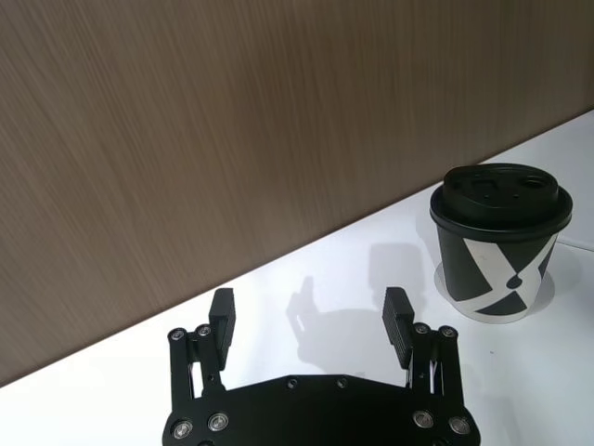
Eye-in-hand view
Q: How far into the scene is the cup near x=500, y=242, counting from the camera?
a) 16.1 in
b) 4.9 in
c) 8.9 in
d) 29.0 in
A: c)
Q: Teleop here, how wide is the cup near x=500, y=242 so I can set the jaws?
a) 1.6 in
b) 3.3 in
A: b)
